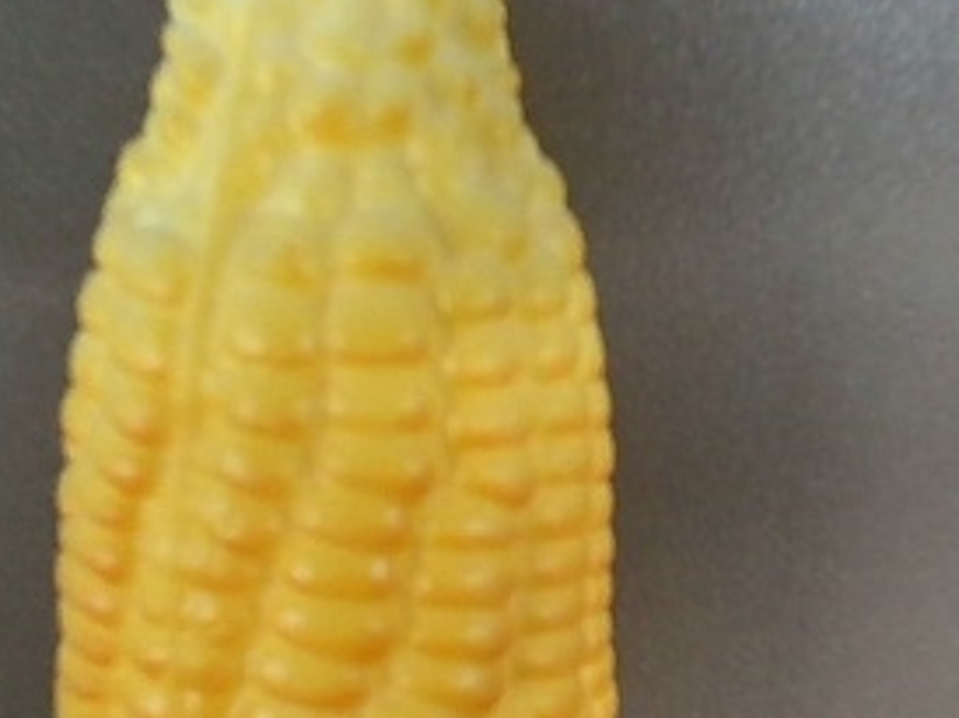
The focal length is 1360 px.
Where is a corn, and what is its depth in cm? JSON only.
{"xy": [341, 674], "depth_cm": 9.7}
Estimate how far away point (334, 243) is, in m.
0.091
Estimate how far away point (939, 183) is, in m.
0.118
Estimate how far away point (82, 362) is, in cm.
9.9
